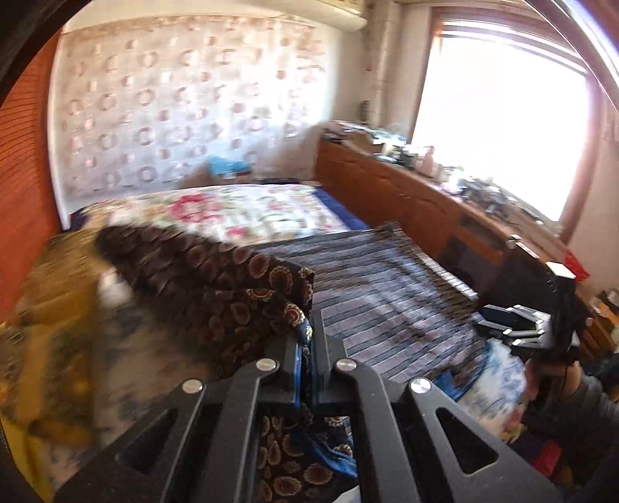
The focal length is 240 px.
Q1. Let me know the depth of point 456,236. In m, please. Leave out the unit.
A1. 1.22

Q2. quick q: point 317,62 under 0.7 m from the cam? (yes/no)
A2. No.

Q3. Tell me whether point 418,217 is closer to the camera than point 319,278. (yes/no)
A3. No.

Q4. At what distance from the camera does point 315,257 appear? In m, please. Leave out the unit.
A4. 0.40

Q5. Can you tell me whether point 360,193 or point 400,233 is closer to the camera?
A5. point 400,233

